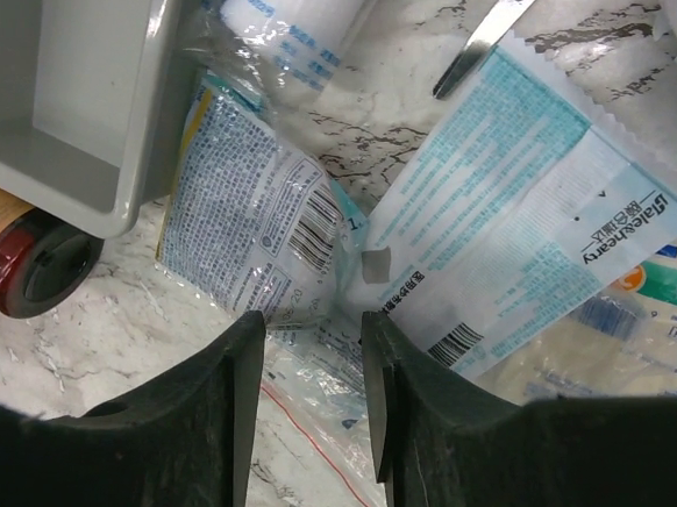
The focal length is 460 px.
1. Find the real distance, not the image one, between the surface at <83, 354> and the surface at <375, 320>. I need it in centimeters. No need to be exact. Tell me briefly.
The surface at <83, 354> and the surface at <375, 320> sit about 15 cm from each other.
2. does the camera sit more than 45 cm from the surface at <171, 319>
No
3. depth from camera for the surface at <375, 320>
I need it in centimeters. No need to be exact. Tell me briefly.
The surface at <375, 320> sits 13 cm from the camera.
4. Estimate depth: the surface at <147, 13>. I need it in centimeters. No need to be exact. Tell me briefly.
Relative to the camera, the surface at <147, 13> sits at a depth of 15 cm.
